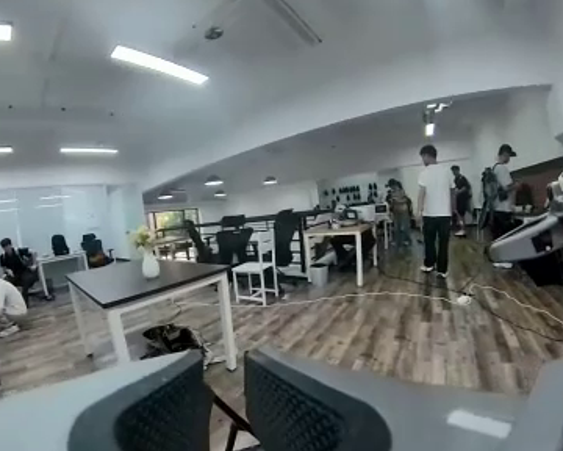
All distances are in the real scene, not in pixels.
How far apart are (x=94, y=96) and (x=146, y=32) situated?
1972 millimetres

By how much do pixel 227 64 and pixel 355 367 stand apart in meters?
4.367

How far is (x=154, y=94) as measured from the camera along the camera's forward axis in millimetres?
3849

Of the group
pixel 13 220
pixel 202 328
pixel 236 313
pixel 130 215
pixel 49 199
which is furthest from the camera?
pixel 130 215

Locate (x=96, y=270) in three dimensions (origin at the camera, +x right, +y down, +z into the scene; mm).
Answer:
(-1493, 369, 1515)

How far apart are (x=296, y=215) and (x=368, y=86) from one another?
80.09 inches

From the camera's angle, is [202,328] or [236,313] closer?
[202,328]

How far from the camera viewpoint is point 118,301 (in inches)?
33.33

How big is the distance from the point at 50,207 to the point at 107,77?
313.9 centimetres

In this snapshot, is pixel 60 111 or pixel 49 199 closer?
pixel 60 111

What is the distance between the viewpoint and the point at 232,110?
156.06 inches

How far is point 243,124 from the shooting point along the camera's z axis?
3.896 m

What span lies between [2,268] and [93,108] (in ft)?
12.408

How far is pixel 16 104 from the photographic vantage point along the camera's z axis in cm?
228.1

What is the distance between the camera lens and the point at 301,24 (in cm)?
260.2

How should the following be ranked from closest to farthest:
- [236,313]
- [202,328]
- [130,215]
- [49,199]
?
[202,328], [236,313], [49,199], [130,215]

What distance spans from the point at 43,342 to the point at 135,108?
15.521 ft

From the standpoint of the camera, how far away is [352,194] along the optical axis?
257.74 inches

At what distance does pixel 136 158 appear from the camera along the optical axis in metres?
5.333

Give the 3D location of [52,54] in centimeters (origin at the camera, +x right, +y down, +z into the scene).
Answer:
(-295.7, -250.5, 184.0)

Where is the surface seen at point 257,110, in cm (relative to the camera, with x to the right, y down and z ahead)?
(-34.0, -192.6, 374.2)

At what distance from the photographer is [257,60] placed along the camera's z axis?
11.443 ft

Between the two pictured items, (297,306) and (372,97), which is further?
(372,97)
